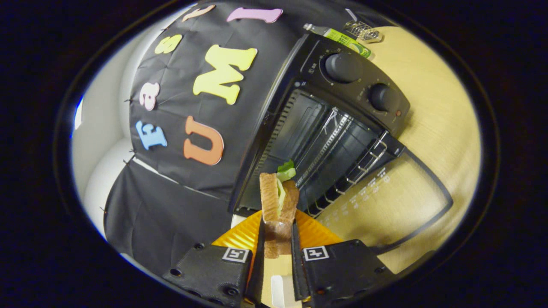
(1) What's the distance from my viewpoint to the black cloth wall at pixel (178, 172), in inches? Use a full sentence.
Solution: From the viewpoint of this photo, the black cloth wall at pixel (178, 172) is 33.1 in away.
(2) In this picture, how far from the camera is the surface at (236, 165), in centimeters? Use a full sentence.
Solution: Measured from the camera, the surface at (236, 165) is 80.2 cm away.
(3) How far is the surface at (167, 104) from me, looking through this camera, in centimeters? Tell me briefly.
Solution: The depth of the surface at (167, 104) is 60.1 cm.
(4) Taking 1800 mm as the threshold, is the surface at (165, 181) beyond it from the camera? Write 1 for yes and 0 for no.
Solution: 0
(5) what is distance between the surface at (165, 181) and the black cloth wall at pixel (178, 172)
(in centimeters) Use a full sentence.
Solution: The straight-line distance between the surface at (165, 181) and the black cloth wall at pixel (178, 172) is 17.7 cm.
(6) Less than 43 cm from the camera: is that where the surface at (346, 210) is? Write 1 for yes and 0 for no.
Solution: 1
